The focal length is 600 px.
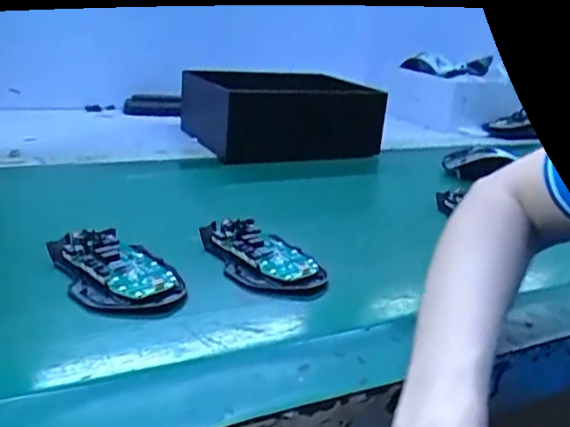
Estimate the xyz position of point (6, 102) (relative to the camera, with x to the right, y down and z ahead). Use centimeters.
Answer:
(-41.9, -16.7, 90.2)

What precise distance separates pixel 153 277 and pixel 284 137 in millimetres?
366

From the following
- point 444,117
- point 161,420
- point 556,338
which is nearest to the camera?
point 556,338

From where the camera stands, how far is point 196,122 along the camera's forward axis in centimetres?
76.4

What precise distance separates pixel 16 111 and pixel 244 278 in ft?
1.962

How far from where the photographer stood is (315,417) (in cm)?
32.5

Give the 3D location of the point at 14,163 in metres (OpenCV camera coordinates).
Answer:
(-0.295, -0.054, 0.653)

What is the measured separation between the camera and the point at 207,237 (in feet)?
1.600

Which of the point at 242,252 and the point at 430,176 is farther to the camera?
the point at 430,176

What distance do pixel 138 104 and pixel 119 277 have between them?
1.736ft

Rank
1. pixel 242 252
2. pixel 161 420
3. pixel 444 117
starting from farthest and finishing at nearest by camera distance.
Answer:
pixel 444 117, pixel 161 420, pixel 242 252

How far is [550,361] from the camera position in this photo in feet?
1.353

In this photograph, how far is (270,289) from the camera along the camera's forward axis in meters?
0.426

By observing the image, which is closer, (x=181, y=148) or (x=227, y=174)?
(x=227, y=174)

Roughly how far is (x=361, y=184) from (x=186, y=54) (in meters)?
0.285

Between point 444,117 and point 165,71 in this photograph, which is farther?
point 444,117

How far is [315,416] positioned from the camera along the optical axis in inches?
12.81

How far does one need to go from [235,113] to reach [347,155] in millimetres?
171

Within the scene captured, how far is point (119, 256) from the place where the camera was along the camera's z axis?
43.8cm

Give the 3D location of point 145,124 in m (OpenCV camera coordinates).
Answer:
(-0.201, -0.129, 0.864)

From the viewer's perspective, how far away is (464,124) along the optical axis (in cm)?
103.3

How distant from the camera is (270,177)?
69.3 centimetres
